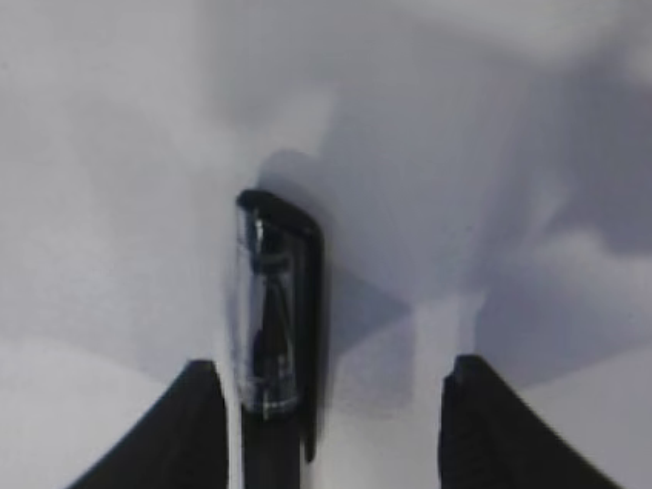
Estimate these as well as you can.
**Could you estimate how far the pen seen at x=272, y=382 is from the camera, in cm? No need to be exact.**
It's about 12 cm away.

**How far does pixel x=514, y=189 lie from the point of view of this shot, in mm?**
It's roughly 115 mm from the lens.

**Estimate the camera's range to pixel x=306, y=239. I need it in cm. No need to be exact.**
12 cm or so.

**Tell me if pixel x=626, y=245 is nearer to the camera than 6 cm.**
No.

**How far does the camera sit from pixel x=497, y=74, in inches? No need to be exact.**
The camera is 4 in from pixel x=497, y=74.

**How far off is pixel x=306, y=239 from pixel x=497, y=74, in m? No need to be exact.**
Around 0.04 m, point to point.

